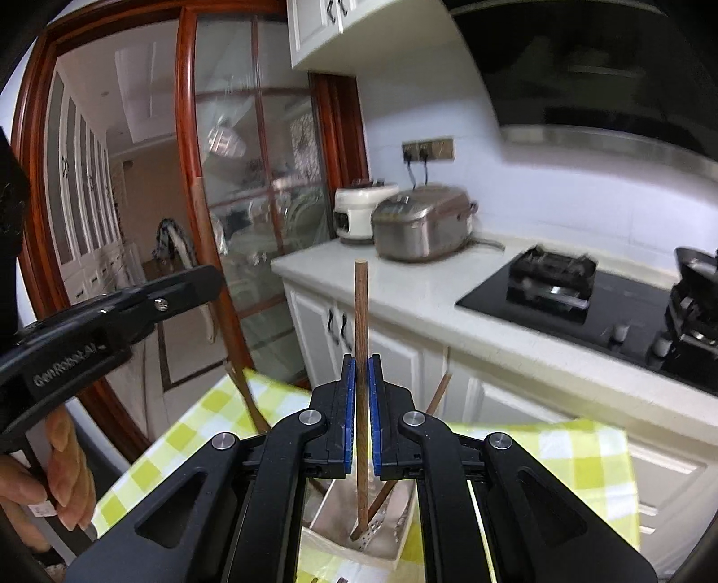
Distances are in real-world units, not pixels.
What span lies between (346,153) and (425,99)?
0.512 metres

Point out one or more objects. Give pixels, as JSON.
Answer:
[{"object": "perforated metal utensil", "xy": [374, 528]}, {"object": "holder", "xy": [395, 554]}, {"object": "red-framed glass door", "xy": [251, 193]}, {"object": "yellow-and-white checked tablecloth", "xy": [579, 461]}]

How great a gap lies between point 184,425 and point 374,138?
1.326m

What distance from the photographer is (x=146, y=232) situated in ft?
12.200

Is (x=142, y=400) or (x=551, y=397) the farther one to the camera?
(x=142, y=400)

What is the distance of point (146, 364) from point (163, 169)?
371.6 cm

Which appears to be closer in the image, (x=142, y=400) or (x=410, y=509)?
(x=410, y=509)

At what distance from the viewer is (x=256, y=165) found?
1.062 meters

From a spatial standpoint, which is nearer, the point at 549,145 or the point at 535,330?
the point at 535,330

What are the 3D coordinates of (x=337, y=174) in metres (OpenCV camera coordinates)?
(-0.117, -0.612, 1.291)

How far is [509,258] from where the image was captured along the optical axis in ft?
2.506

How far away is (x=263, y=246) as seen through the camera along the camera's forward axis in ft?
3.912

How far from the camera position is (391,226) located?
0.788 metres

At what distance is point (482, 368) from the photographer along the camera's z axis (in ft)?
1.590

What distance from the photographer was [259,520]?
0.136 ft

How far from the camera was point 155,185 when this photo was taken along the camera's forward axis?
141.66 inches

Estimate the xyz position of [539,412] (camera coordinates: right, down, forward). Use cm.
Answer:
(33.2, 21.6, 40.7)

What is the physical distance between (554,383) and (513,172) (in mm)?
743
